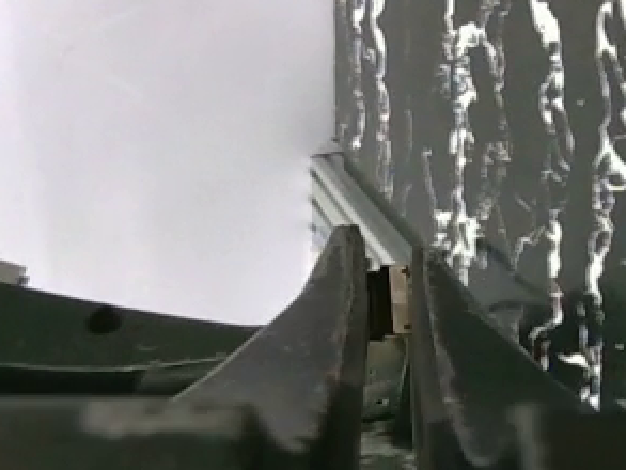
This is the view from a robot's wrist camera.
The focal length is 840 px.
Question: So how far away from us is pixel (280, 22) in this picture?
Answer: About 0.720 m

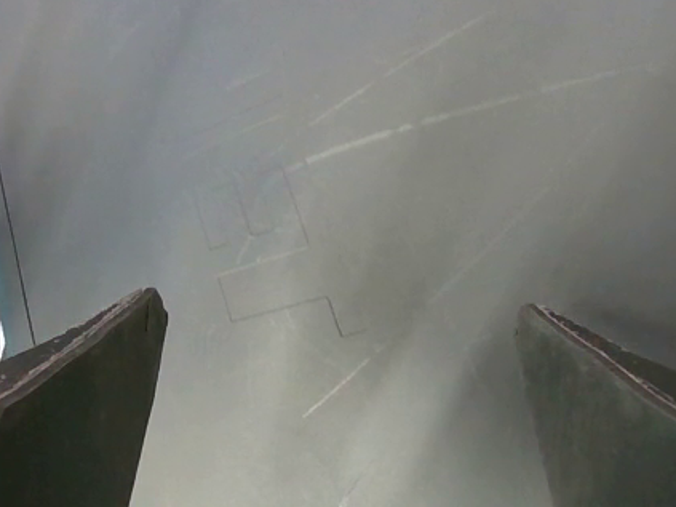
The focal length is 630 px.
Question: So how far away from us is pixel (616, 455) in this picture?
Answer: About 0.095 m

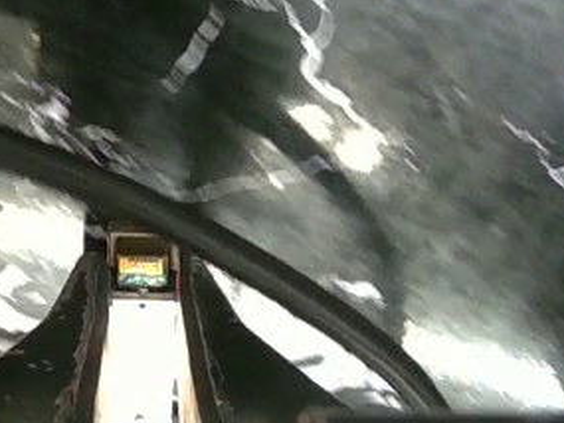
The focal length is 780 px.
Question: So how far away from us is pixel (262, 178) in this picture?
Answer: About 0.141 m

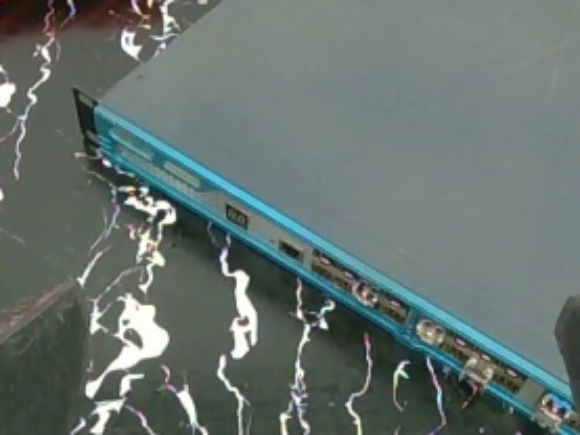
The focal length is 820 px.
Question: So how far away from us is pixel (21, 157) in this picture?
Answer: About 0.488 m

